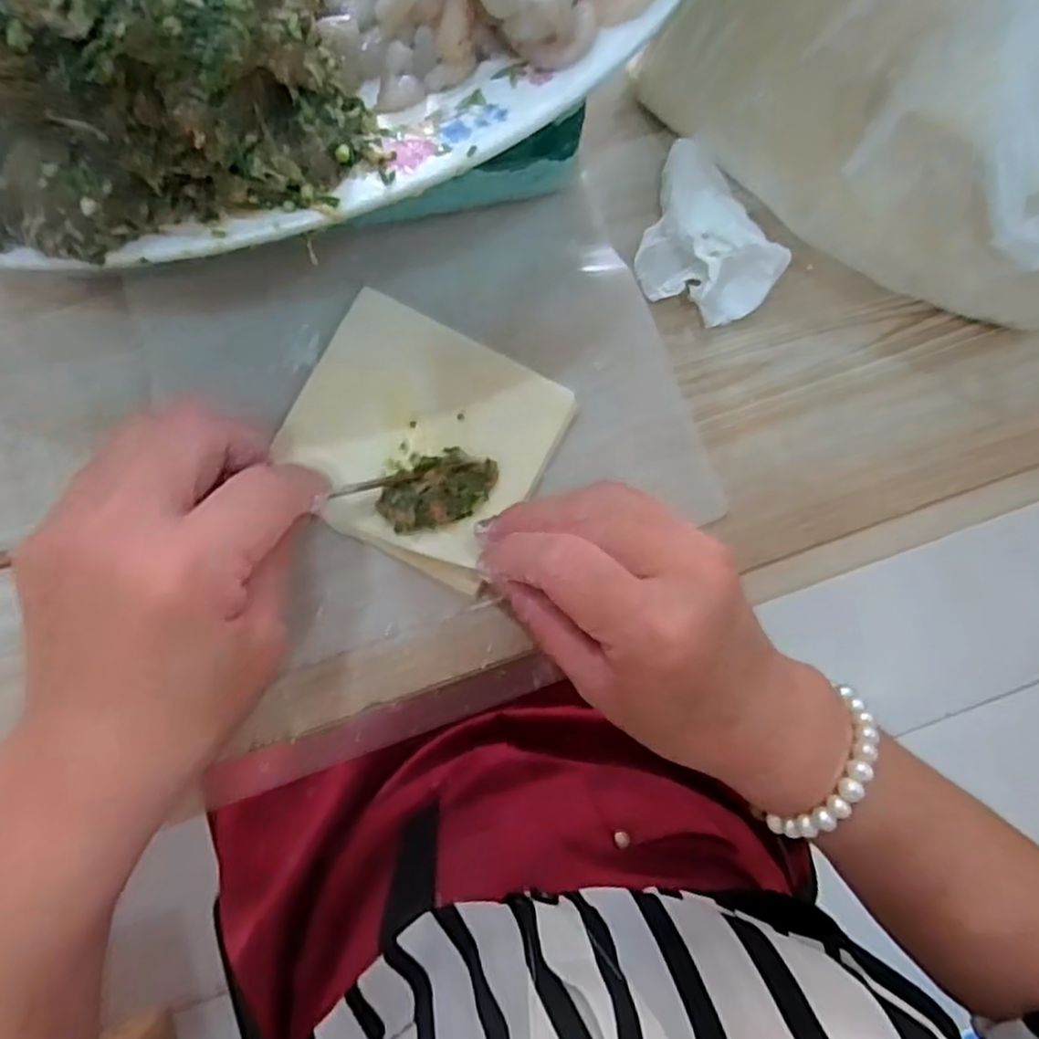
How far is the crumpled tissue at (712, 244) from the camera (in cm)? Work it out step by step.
Opposite edges: (670, 147), (779, 278)
Physical span ≈ 7.2 cm
Apparent span = √((779 - 670)² + (278 - 147)²) = 170 px
Focal length ≈ 720 px
Depth = focal length · physical span / apparent span = 720 · 7.2 / 170 = 30.5 cm
